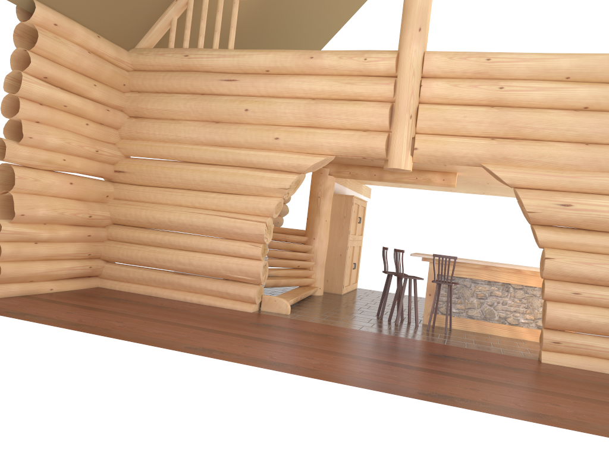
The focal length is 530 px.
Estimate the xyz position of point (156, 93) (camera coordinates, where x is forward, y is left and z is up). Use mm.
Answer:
(9647, 2714, 2464)

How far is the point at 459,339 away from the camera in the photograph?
8551 millimetres

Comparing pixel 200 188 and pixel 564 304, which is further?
pixel 200 188

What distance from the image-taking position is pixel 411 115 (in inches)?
321

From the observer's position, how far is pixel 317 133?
341 inches

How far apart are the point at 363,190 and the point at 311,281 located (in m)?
5.85

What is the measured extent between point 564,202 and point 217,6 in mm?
6651

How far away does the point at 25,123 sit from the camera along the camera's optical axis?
7.74m

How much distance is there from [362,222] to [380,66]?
636cm

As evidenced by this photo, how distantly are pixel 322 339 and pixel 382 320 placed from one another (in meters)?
2.47

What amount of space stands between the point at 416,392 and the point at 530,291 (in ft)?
15.8

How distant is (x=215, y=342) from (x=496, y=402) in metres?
3.27

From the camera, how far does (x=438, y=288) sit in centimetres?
927

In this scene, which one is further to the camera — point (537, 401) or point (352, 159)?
point (352, 159)

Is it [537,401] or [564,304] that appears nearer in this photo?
[537,401]

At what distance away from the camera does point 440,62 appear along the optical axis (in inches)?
320

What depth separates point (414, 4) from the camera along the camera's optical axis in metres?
8.16

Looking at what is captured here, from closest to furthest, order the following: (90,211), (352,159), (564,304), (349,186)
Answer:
(564,304) < (90,211) < (352,159) < (349,186)

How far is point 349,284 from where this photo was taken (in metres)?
13.4

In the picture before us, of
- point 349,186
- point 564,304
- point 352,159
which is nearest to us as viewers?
point 564,304

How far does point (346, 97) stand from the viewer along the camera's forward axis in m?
8.66

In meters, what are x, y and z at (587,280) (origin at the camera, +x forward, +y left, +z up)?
(7.47, -4.00, -0.75)

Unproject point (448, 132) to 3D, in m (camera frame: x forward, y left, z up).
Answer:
(8.13, -2.22, 1.48)
